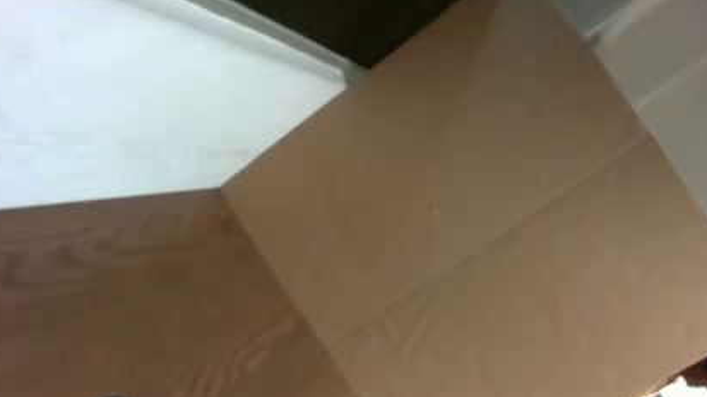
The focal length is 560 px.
Prompt: which of pixel (x=611, y=53) and pixel (x=84, y=156) does the camera see from farther away
a: pixel (x=611, y=53)
b: pixel (x=84, y=156)
Response: a

Prompt: Is pixel (x=692, y=161) nearer to the point the photo was taken from than pixel (x=665, y=380)?
a: No
b: Yes
Response: a

Prompt: Say whether pixel (x=661, y=257) is located less than 2000 millimeters from the camera that shot this.
a: Yes
b: No
Response: a

Prompt: How far is pixel (x=452, y=14) from where the picture was taken?
a: 644 millimeters
b: 1055 millimeters
Response: b

Prompt: Give an estimate of the distance between pixel (x=84, y=156) and pixel (x=461, y=19).
a: 1473 millimeters
b: 681 millimeters
Response: b

